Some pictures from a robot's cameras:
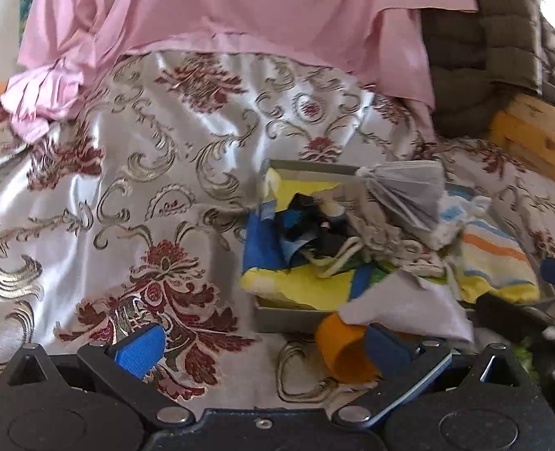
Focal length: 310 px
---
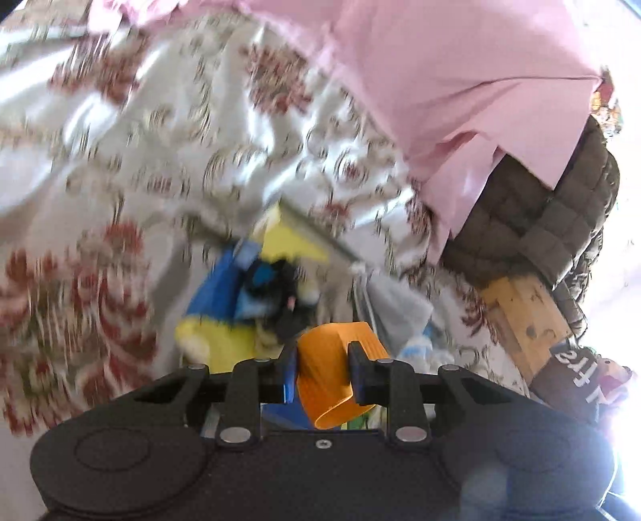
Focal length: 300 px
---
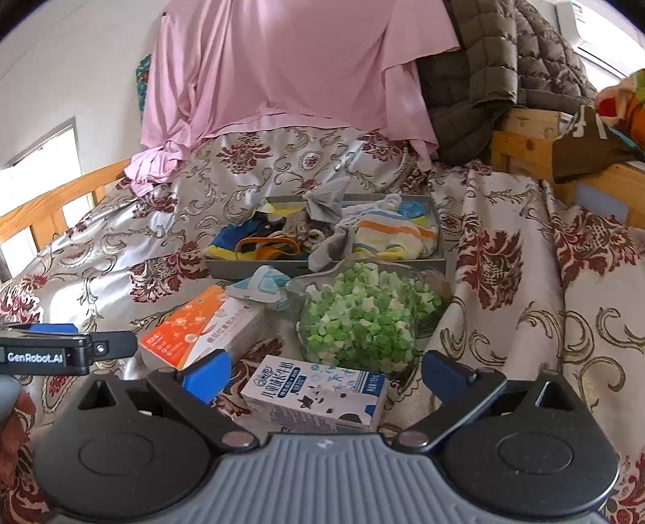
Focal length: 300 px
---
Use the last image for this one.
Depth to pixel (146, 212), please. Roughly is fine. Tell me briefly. Somewhere near 59 cm.
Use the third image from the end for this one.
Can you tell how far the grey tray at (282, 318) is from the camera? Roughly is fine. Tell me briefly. Its depth is about 23 cm.
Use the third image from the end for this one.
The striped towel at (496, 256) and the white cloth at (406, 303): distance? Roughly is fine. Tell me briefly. They're about 19 cm apart.
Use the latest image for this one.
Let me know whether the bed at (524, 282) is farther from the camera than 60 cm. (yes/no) no
